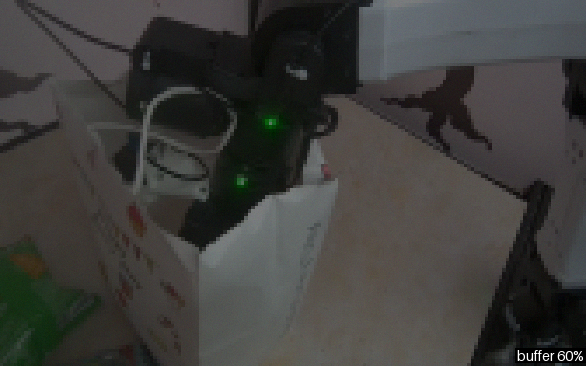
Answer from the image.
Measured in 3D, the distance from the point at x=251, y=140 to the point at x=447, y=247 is 452 mm.
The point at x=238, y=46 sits 263 mm from the camera.
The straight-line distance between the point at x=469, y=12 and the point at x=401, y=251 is 424 mm.
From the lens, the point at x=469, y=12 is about 217 mm away.
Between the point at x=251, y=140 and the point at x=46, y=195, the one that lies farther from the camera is the point at x=46, y=195.
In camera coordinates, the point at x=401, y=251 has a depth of 590 mm.
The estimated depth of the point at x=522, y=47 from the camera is 230 mm.
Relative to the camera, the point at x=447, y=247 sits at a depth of 607 mm.
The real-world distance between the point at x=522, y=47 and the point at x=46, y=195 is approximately 610 mm.
